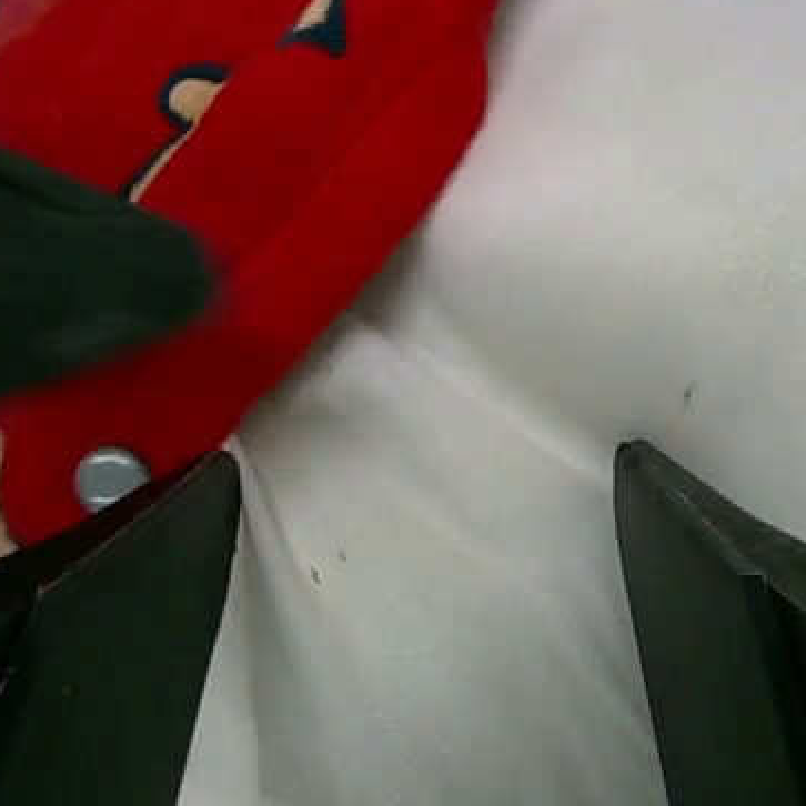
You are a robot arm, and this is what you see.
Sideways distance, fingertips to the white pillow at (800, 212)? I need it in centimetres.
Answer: 5.9 right
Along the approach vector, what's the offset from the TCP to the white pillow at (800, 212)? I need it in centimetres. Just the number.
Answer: 2.4
